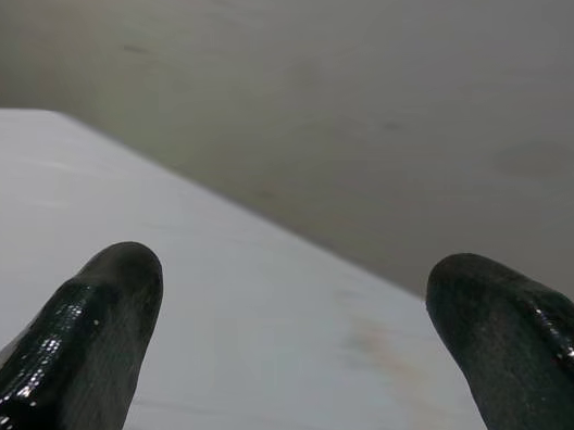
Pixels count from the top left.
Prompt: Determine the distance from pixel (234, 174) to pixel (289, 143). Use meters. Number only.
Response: 0.126

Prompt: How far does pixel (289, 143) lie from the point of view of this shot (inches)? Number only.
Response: 32.1

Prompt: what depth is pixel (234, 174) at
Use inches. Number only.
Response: 33.7

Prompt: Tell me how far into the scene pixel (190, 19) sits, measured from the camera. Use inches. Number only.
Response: 33.0

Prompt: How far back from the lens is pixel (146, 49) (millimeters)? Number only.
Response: 900

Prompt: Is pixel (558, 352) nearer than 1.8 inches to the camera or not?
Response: no

